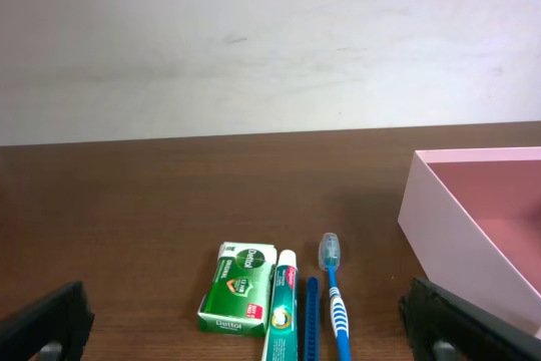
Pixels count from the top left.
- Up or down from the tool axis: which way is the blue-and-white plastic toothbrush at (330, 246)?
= down
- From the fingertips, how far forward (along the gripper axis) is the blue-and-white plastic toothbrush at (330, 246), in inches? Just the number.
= 7.6
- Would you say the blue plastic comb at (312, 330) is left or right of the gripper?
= right
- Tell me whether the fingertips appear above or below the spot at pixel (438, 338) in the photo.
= above
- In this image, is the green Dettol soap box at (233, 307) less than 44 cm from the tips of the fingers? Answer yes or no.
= yes
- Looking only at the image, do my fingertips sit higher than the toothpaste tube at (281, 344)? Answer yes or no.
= yes
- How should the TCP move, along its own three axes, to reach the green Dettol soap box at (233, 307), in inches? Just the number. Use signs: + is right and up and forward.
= -0.5, -5.3, +4.8
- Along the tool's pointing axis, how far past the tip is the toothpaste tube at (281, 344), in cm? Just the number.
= 9.7
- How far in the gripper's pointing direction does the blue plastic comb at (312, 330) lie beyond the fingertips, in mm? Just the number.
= 114
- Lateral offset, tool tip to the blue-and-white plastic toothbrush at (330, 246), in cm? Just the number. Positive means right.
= +8.1
